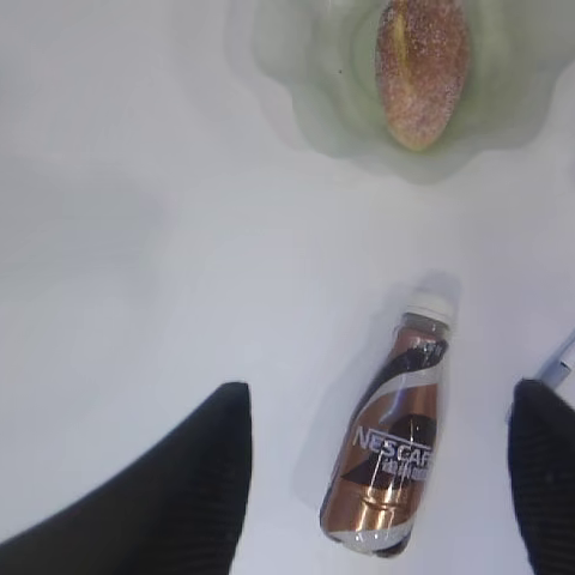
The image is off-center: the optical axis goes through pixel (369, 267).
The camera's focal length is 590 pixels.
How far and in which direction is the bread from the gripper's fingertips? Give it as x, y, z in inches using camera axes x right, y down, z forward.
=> (1.2, -7.0, 10.0)
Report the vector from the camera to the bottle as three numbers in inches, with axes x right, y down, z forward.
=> (0.1, 5.3, 13.7)
